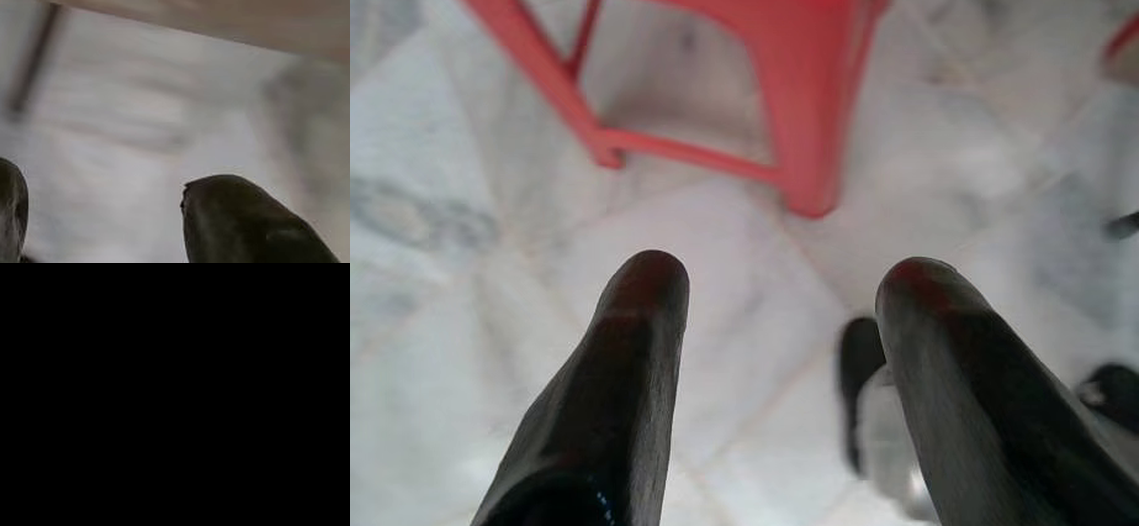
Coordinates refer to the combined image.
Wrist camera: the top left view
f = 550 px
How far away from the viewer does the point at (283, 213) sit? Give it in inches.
I'd say 3.2 in.
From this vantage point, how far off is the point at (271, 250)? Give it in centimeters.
The depth is 7.2 cm.
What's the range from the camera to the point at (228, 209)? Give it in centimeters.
Depth: 8.5 cm.
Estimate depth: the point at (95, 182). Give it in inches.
About 25.4 in.
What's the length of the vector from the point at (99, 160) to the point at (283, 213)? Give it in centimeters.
Roughly 57.8 cm in a straight line.
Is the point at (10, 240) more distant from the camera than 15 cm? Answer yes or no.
no
